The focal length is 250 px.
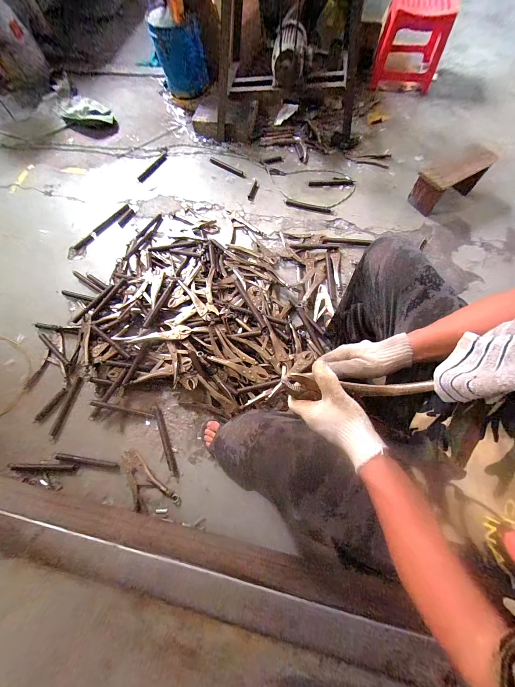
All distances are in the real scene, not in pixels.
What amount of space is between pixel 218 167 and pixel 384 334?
3.940ft

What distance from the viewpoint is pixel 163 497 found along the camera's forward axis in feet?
2.45

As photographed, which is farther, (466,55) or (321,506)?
(466,55)

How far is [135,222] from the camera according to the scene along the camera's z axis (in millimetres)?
1133

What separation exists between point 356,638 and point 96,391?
0.89 m

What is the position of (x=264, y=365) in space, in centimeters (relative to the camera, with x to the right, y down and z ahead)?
(2.2, 7.1, 80.2)

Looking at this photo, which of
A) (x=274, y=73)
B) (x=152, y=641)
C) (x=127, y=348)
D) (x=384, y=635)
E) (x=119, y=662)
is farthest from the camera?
(x=274, y=73)

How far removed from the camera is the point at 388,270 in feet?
1.48

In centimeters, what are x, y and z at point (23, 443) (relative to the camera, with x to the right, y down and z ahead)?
(-76.1, 32.7, 81.4)

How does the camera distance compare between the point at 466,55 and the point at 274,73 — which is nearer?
the point at 274,73

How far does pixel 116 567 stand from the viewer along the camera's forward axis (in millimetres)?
480

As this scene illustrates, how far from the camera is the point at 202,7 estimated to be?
1.15m

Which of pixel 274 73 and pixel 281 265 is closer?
pixel 281 265

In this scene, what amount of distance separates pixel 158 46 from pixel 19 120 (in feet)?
3.06

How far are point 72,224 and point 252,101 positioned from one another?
1042mm

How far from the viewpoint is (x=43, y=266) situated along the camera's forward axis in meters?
1.08

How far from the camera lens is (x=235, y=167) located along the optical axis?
1.22 meters

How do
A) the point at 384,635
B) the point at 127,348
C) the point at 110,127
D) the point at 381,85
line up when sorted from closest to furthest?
the point at 384,635, the point at 127,348, the point at 381,85, the point at 110,127

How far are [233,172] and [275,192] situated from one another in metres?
0.25

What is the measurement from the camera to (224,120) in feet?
4.06

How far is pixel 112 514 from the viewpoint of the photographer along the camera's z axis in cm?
62.0

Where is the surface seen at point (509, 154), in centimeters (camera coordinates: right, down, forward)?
(113.0, -85.1, 112.2)

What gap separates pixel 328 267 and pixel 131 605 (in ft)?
3.50
